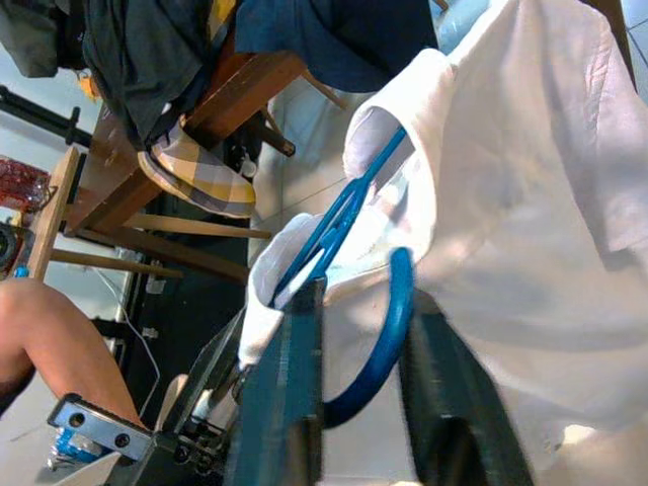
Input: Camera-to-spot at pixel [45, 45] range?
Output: roughly 1002 millimetres
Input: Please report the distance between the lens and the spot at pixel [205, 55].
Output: roughly 617 millimetres
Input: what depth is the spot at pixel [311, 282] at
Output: roughly 96 millimetres
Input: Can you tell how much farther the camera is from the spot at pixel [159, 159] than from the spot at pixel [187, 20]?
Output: roughly 100 millimetres
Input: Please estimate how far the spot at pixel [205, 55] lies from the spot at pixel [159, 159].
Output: roughly 190 millimetres
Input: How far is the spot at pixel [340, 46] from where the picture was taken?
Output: roughly 486 millimetres
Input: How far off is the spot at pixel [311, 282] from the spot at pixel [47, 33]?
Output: roughly 1228 millimetres
